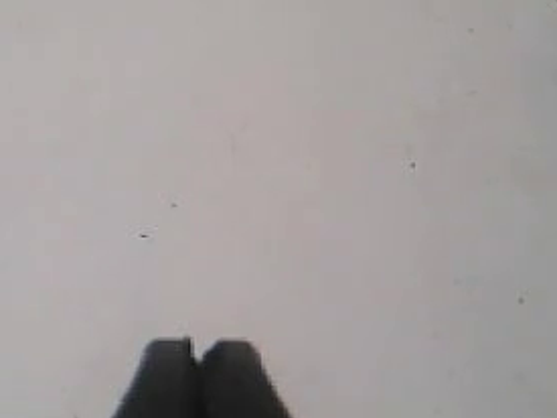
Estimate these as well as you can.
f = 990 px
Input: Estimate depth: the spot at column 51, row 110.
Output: About 375 millimeters.
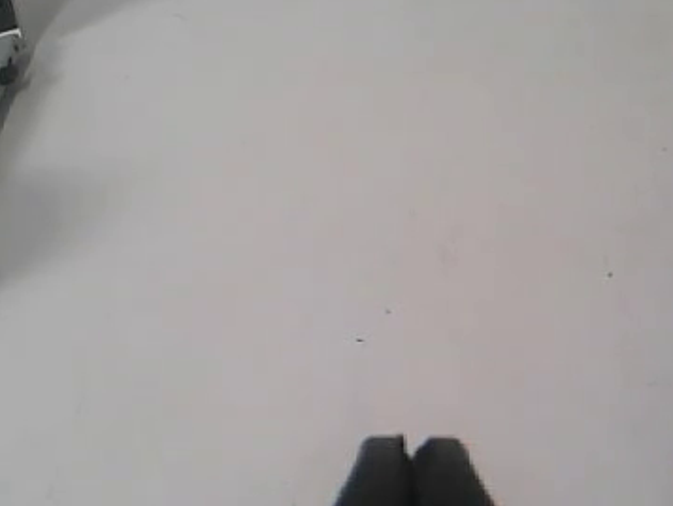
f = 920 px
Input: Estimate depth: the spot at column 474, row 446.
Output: About 271 millimeters.
